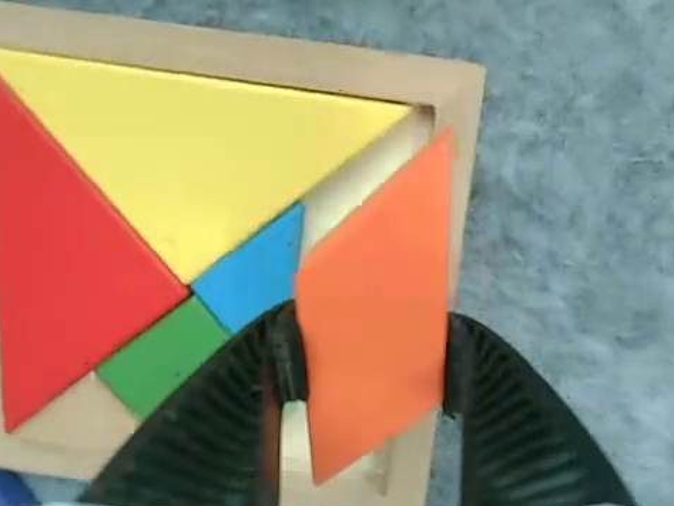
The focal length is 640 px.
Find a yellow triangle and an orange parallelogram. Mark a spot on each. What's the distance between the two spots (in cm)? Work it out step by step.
Yellow triangle: at (201, 148), depth ≈ 14.6 cm
Orange parallelogram: at (374, 298), depth ≈ 12.0 cm
Gap in the image plane ≈ 5.0 cm
Depth gap = 14.6 - 12.0 = 2.6 cm
Straight-line distance = sqrt(gap in the image plane^2 + depth gap^2) = sqrt(5.0^2 + 2.6^2) = 5.6 cm
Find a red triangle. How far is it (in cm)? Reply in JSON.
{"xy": [50, 250], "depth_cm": 15.5}
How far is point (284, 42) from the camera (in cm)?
13.9
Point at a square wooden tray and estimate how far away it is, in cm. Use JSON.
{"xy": [463, 93], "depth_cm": 13.9}
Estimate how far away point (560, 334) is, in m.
0.162
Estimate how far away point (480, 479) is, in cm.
8.4
